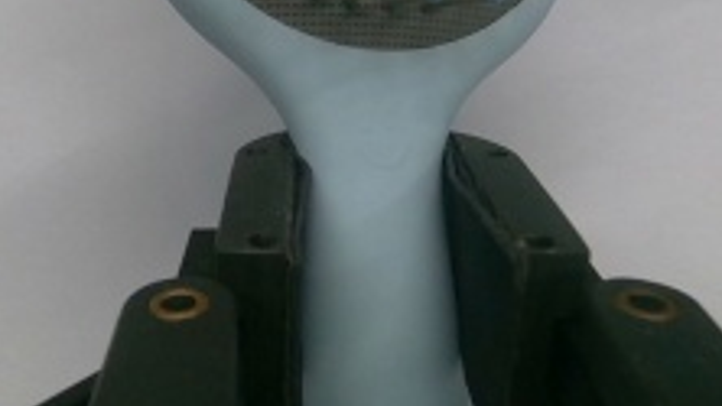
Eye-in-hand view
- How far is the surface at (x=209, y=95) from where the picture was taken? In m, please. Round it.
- About 0.16 meters.
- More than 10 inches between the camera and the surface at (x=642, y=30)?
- No.
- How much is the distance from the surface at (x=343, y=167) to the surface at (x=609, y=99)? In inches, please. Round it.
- About 4 inches.
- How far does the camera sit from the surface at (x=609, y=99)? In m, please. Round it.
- About 0.17 meters.
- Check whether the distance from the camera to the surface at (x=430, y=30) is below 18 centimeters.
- Yes.
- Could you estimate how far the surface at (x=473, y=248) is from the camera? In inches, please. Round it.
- About 3 inches.
